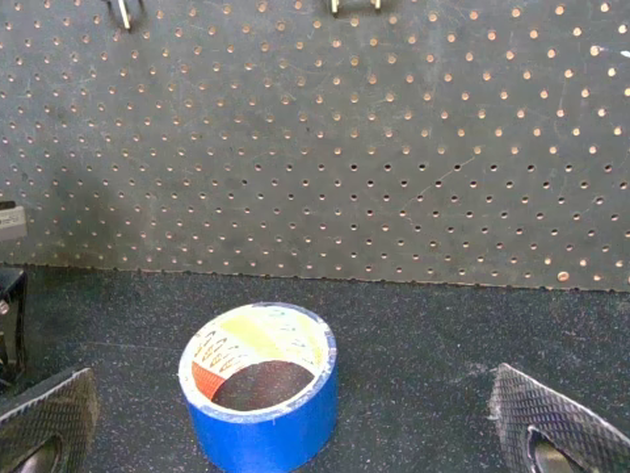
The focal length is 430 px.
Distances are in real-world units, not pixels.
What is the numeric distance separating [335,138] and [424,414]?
0.662ft

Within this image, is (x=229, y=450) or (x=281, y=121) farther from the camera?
(x=281, y=121)

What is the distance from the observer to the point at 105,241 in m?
0.40

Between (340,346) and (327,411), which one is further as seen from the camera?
(340,346)

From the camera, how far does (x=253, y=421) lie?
0.21m

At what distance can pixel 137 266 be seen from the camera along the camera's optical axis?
410mm

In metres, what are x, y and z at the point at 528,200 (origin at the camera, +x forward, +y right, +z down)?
(0.332, 0.160, -0.027)

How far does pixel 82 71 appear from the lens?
1.098ft

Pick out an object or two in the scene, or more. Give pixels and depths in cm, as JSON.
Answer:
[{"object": "blue tape roll", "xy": [259, 386], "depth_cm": 28.6}]

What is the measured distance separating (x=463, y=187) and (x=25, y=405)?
31.6 cm

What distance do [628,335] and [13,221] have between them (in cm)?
46.2

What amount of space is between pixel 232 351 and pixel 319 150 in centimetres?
16.4

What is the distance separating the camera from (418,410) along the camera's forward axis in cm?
26.5

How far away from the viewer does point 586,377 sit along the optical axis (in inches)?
11.13

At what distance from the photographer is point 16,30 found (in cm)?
32.8

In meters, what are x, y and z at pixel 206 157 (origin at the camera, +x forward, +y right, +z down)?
(0.352, -0.090, -0.066)

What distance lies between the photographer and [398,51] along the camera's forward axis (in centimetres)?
29.9
